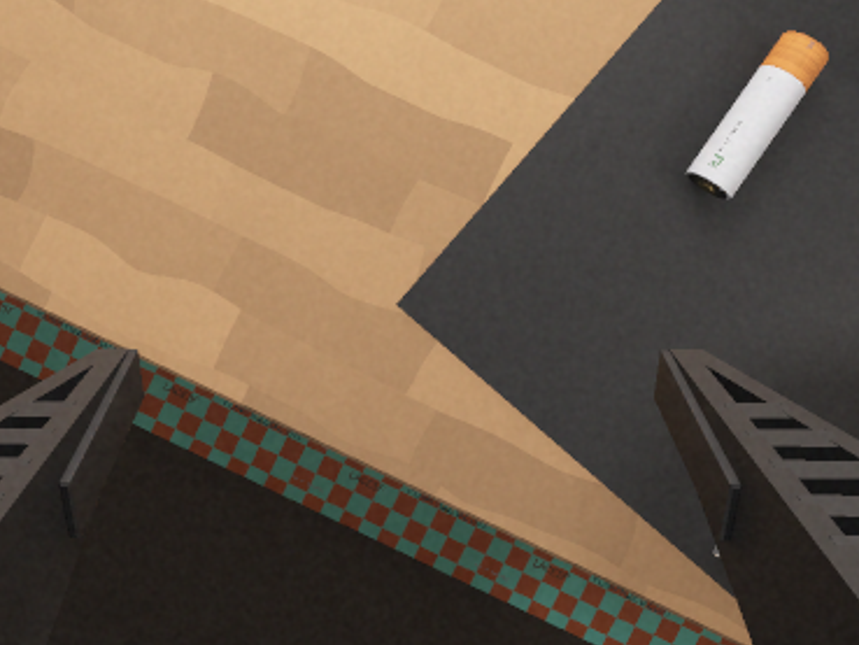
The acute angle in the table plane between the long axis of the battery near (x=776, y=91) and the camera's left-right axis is 55°.
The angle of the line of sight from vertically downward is 6°.
